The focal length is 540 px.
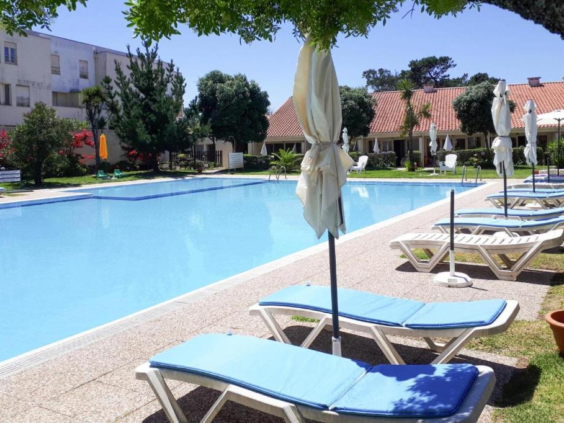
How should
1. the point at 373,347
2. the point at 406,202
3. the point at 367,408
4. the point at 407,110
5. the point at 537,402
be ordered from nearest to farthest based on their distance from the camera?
the point at 367,408 < the point at 537,402 < the point at 373,347 < the point at 406,202 < the point at 407,110

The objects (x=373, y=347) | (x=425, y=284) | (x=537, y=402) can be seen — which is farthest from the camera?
(x=425, y=284)

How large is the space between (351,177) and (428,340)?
926 inches

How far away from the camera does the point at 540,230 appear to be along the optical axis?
9.04 meters

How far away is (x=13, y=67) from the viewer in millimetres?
34147

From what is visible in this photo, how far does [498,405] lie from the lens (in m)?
3.81

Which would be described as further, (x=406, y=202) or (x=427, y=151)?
(x=427, y=151)

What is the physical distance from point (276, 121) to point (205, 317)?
38.8 metres

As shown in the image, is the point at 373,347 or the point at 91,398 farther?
the point at 373,347

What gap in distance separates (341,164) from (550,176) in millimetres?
16827

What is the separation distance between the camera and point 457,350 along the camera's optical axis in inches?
166

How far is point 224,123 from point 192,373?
1352 inches

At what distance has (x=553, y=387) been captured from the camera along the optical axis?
401 centimetres

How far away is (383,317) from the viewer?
15.0 ft

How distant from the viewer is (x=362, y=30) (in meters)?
3.33

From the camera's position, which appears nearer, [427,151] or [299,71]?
[299,71]

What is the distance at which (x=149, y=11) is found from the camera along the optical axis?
3207 mm

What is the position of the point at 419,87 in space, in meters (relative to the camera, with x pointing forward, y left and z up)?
(75.88, -19.15, 17.38)

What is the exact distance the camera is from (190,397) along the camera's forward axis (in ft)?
13.8

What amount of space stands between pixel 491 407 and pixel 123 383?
2820mm

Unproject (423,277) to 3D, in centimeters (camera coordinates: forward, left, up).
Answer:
(765, -199, -93)

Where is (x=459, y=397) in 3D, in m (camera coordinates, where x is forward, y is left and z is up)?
(3.04, -0.99, -1.04)

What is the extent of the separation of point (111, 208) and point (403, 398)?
703 inches
